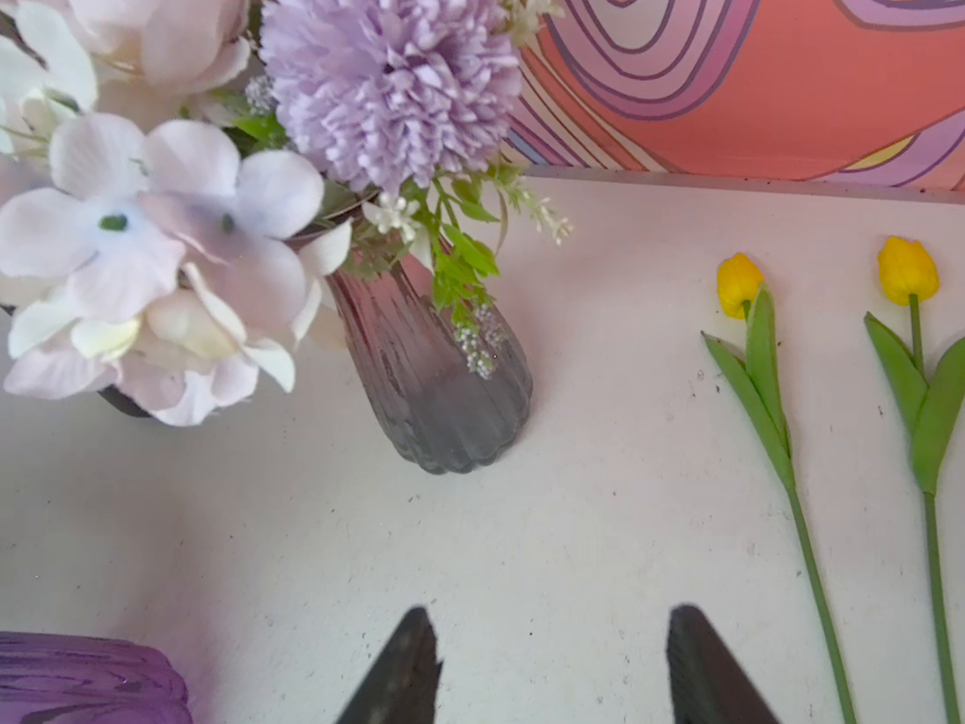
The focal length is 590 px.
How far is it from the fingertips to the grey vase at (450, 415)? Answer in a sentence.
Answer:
The grey vase at (450, 415) lies roughly 26.4 cm from the fingertips.
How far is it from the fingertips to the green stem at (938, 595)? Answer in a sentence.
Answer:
The green stem at (938, 595) lies roughly 30.5 cm from the fingertips.
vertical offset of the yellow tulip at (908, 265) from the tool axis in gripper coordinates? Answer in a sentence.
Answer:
The up/down move of the end effector in its own frame that lines it up with the yellow tulip at (908, 265) is 7.2 cm down.
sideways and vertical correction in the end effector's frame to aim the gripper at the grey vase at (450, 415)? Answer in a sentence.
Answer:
To line the gripper up with the grey vase at (450, 415) in its own frame, it should move 6.1 cm left and 12.6 cm down.
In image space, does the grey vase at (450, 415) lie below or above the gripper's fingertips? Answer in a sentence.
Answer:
The grey vase at (450, 415) appears above the gripper's fingertips in the frame.
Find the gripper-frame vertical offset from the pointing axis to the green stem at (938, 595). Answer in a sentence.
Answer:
In the gripper's frame, the vertical correction needed to align with the green stem at (938, 595) is 17.5 cm down.
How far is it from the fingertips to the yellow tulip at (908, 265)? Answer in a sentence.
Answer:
The yellow tulip at (908, 265) lies roughly 40.3 cm from the fingertips.
